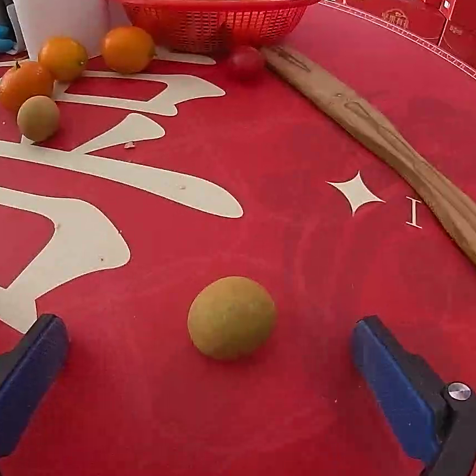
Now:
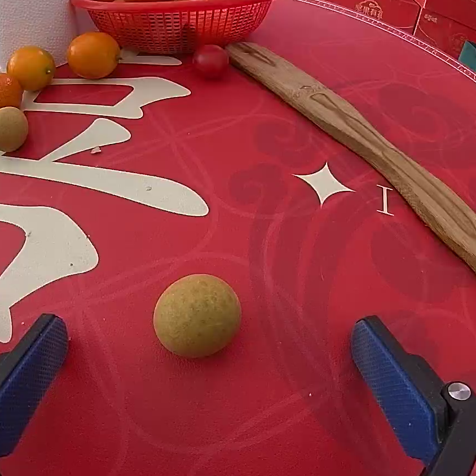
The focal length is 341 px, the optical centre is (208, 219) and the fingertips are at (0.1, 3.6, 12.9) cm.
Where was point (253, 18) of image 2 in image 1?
[288, 22]
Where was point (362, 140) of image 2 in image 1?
[393, 151]
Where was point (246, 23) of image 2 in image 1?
[281, 27]
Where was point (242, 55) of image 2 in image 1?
[277, 58]
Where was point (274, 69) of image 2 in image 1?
[308, 74]
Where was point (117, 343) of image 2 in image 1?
[145, 342]
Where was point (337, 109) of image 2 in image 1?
[370, 118]
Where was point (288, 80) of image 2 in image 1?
[322, 87]
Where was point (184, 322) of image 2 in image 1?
[221, 323]
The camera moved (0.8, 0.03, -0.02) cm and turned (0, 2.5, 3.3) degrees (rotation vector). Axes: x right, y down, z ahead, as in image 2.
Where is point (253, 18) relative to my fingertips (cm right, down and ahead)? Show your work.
In image 1: (288, 22)
Lens distortion: too large to triangulate
Estimated depth: about 21.3 cm
Right of the camera: about 3.3 cm
Down from the camera: about -14.5 cm
Offset = (right, down, depth) - fingertips = (3.3, -14.5, 21.3) - (0.1, 3.6, 12.9) = (3.2, -18.1, 8.4) cm
Would the fingertips close on that exact spot? no
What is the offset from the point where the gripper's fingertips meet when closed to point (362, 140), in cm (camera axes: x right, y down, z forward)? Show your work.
In image 1: (393, 151)
Lens distortion: too large to triangulate
Estimated depth: about 16.4 cm
Right of the camera: about 8.2 cm
Down from the camera: about -4.2 cm
Offset = (right, down, depth) - fingertips = (8.2, -4.2, 16.4) - (0.1, 3.6, 12.9) = (8.1, -7.8, 3.5) cm
Would the fingertips close on that exact spot? no
